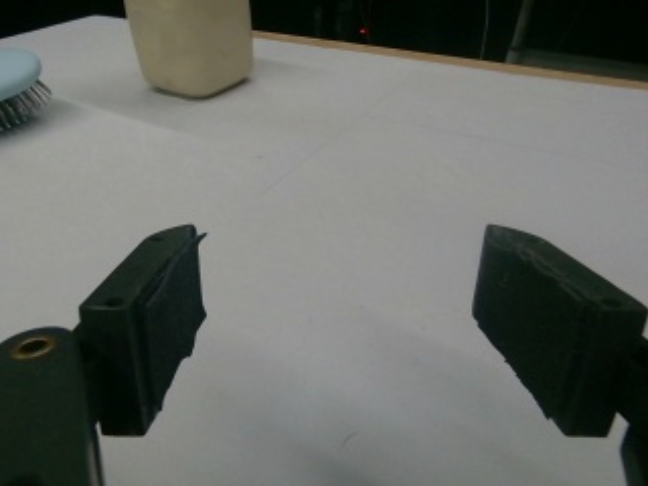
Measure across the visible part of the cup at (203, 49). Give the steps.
True size ≈ 9.5 cm
Endpoints: (136, 49), (252, 49)
Size in the image = 252 − 136 = 116 px
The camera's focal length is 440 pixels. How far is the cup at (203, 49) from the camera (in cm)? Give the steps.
Distance from the camera = focal length × true size / size in the image = 440 × 9.5 / 116 = 36.0 cm
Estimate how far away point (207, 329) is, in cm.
17.4
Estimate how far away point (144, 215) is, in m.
0.236
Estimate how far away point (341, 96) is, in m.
0.365
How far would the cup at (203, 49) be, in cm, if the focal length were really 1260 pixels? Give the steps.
Distance from the camera = focal length × true size / size in the image = 1260 × 9.5 / 116 = 103.2 cm
